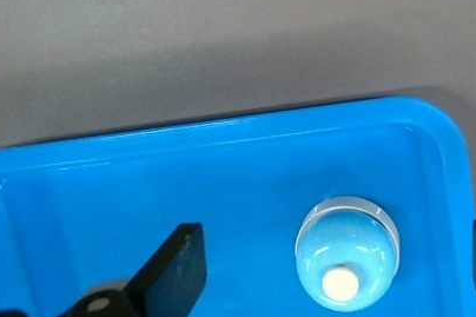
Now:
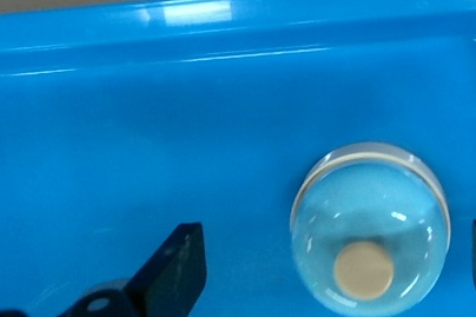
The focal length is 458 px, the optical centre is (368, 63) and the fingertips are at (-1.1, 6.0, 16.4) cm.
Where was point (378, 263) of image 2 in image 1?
[350, 278]
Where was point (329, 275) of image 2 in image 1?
[320, 286]
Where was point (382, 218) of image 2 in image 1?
[351, 250]
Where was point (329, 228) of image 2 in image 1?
[318, 256]
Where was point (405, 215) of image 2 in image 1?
[366, 246]
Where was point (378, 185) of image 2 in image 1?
[349, 228]
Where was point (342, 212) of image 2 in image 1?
[327, 246]
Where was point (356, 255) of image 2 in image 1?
[336, 273]
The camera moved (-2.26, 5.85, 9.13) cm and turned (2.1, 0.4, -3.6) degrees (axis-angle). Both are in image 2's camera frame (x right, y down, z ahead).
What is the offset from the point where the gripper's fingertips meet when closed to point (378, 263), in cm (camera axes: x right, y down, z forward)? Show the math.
Match in image 1: (350, 278)
Lens distortion: small
Without the rotation = (350, 278) rotated by (-2.1, -0.4, 3.6) degrees = (332, 297)
Parallax in x = 332 - 378 = -46 px
Pixels from centre = 332 - 368 = -36 px
Depth = (focal length × move right - pixels from centre × move ahead) / parallax = (458 × (-2.26) - (-36) × 9.13) / (-46) = (-1035.08 - (-328.68)) / (-46) = -706.4 / (-46) = 15.4 cm
Right of the camera = (x - centre x) × depth / focal length = (378 - 368) × 15.4 / 458 = 0.3 cm
Down from the camera = (y - centre y) × depth / focal length = (263 - 63) × 15.4 / 458 = 6.7 cm
Offset = (right, down, depth) - fingertips = (0.3, 6.7, 15.4) - (-1.1, 6.0, 16.4) = (1.4, 0.7, -1.0) cm
Between the fingers? yes
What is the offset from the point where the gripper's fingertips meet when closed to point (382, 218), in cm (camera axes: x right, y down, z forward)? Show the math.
Match in image 1: (351, 250)
Lens distortion: small
Without the rotation = (351, 250) rotated by (-2.1, -0.4, 3.6) degrees = (335, 268)
Parallax in y = 268 - 218 = 50 px
Pixels from centre = 268 - 63 = 205 px
Depth = (focal length × move down - pixels from centre × move ahead) / parallax = (458 × 5.85 - 205 × 9.13) / 50 = (2679.3 - 1871.65) / 50 = 807.65 / 50 = 16.2 cm
Right of the camera = (x - centre x) × depth / focal length = (382 - 368) × 16.2 / 458 = 0.5 cm
Down from the camera = (y - centre y) × depth / focal length = (218 - 63) × 16.2 / 458 = 5.5 cm
Offset = (right, down, depth) - fingertips = (0.5, 5.5, 16.2) - (-1.1, 6.0, 16.4) = (1.6, -0.5, -0.2) cm
Between the fingers? yes
